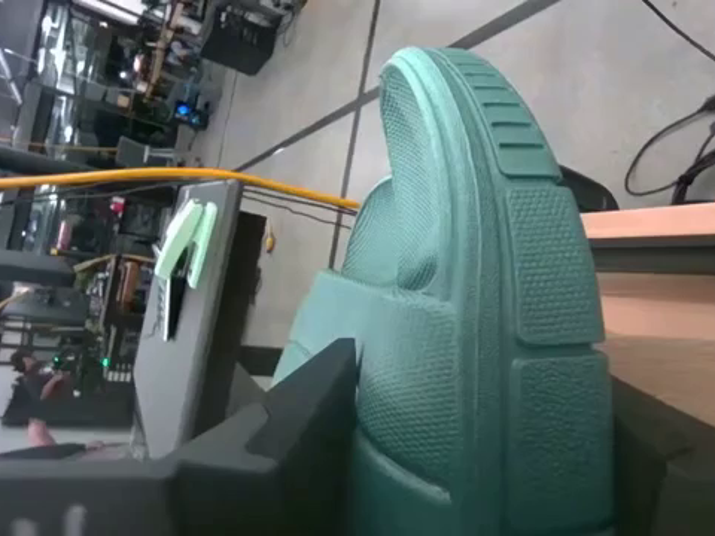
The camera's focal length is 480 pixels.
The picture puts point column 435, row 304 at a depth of 3.1 in.
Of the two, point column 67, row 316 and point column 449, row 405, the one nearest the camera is point column 449, row 405.
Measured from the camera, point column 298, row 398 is 3.0 in away.
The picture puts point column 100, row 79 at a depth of 200.6 in.
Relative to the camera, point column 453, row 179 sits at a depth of 3.2 in.
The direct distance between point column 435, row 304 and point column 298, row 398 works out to 1.0 in.
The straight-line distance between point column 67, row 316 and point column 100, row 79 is 107.1 in.
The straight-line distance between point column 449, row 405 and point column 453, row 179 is 1.5 in.
